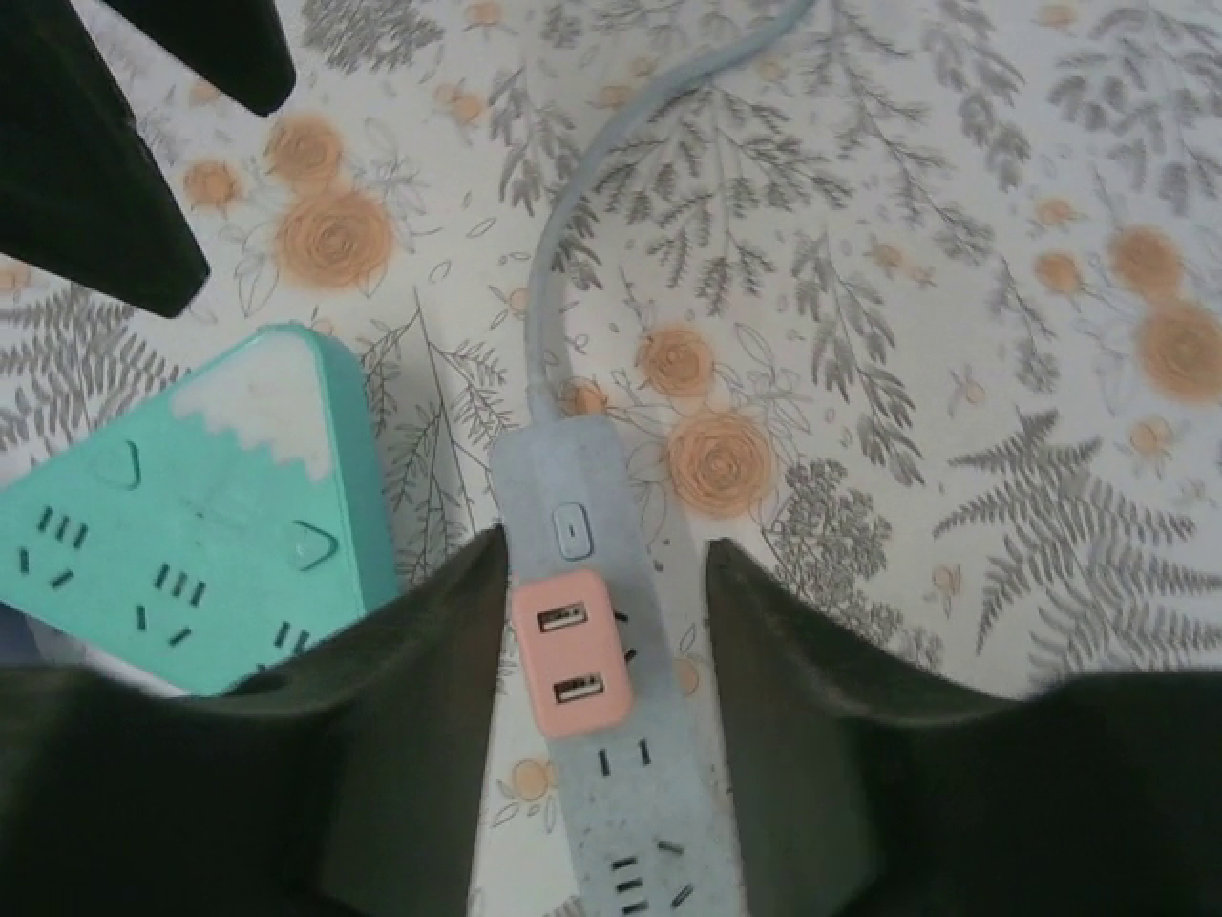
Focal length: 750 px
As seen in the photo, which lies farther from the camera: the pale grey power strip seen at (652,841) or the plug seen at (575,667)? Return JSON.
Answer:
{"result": "pale grey power strip"}
